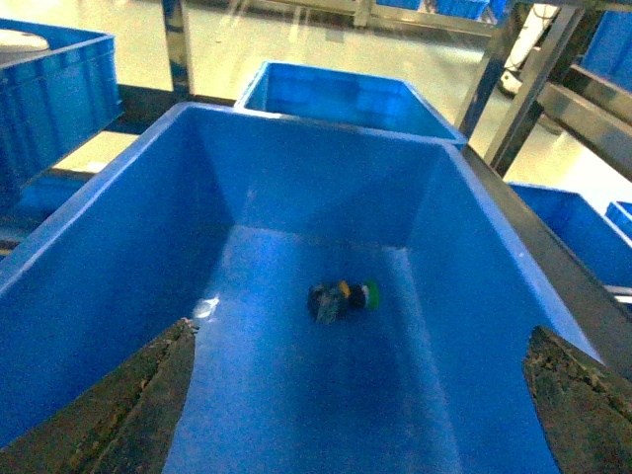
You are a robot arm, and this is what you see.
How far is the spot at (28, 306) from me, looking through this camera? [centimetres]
The spot at (28, 306) sits about 23 cm away.
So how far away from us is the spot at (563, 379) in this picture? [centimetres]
The camera is 9 cm from the spot at (563, 379).
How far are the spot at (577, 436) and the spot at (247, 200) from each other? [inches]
About 20 in.
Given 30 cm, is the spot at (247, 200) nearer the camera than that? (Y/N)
N
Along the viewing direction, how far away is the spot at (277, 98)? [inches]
Its depth is about 36 in.
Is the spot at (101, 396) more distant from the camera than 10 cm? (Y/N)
N
